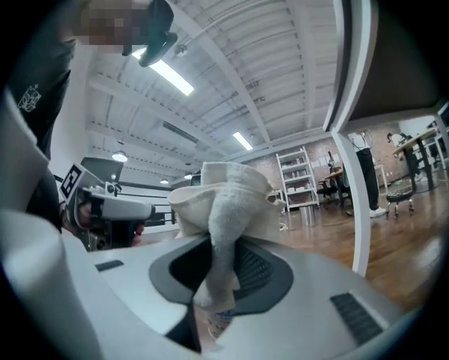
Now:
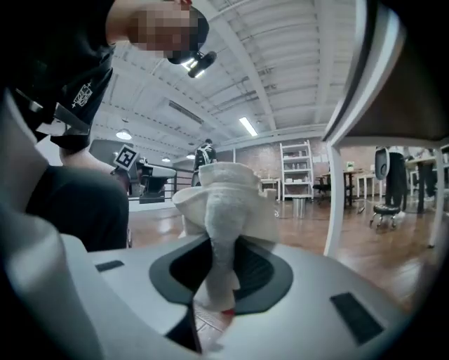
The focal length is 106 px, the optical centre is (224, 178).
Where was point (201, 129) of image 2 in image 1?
[197, 149]
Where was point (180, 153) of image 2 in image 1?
[178, 174]
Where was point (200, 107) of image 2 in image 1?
[193, 126]
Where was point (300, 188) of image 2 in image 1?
[304, 196]
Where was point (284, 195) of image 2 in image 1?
[288, 206]
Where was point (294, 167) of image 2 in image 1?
[294, 176]
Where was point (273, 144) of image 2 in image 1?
[269, 156]
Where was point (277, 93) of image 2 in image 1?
[266, 104]
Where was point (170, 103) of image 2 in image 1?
[164, 124]
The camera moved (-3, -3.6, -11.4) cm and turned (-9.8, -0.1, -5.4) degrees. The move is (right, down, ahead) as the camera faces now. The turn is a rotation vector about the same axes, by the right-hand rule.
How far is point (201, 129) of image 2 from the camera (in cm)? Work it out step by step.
Match in image 1: (197, 149)
Lens distortion: small
Corrected for the turn = (197, 149) rotated by (9.8, 0.1, 5.4) degrees = (199, 126)
Disparity in y = 126 - 129 = -3 px, too small to triangulate
Depth by eye ≈ 446.6 cm
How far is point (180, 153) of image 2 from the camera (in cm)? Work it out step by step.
Match in image 1: (178, 174)
Lens distortion: small
Corrected for the turn = (178, 174) rotated by (9.8, 0.1, 5.4) degrees = (179, 151)
Disparity in y = 151 - 153 = -2 px, too small to triangulate
Depth by eye ≈ 648.7 cm
